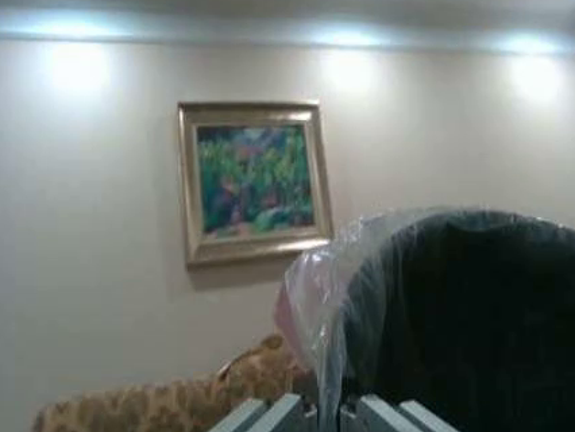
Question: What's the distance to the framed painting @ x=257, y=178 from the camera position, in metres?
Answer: Roughly 2.35 m

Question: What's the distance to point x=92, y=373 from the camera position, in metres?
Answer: Roughly 1.94 m

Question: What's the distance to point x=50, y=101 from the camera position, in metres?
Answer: Roughly 2.18 m

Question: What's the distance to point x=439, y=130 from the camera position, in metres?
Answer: Roughly 2.73 m

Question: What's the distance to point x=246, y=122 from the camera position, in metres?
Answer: Roughly 2.40 m

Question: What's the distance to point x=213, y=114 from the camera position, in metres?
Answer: Roughly 2.35 m

